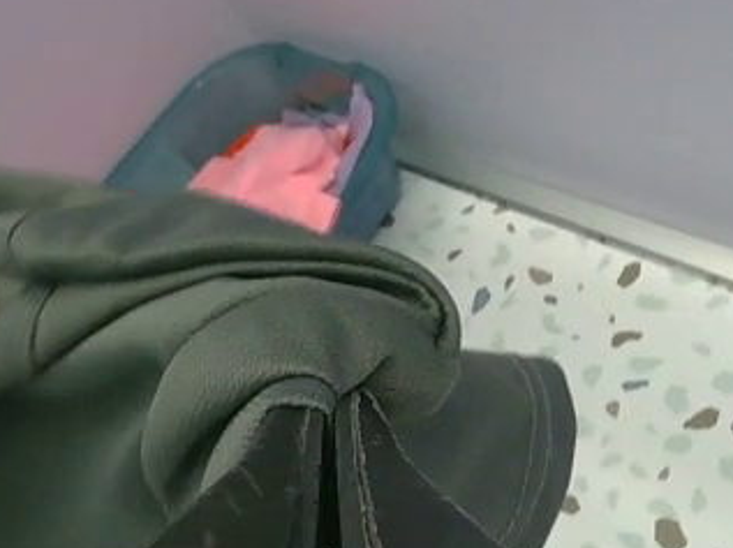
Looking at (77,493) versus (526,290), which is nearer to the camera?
(77,493)

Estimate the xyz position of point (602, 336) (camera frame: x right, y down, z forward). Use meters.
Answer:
(0.150, 0.040, 0.585)

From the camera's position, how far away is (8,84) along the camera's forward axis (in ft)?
2.33

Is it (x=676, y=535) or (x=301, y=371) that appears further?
(x=676, y=535)

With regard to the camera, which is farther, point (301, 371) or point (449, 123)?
point (449, 123)

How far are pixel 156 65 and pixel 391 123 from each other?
0.24 m

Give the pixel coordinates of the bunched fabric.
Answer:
[47,354]

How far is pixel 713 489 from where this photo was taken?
1.645 ft

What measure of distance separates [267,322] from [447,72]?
51.8cm

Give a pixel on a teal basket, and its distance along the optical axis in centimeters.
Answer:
(188, 121), 81.4 centimeters

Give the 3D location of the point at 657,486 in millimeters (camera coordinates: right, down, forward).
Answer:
(165, 121, 516)

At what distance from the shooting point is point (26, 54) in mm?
711

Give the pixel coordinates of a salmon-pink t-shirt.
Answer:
[287, 169]

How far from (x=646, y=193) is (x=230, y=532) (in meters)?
0.55

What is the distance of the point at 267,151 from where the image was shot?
2.311ft

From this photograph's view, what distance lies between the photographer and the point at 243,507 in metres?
0.09

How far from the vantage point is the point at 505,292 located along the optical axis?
638 millimetres

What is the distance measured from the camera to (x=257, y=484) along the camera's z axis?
0.10 metres

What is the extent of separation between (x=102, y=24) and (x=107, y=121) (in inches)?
3.23

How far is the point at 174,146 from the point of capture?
0.81 m
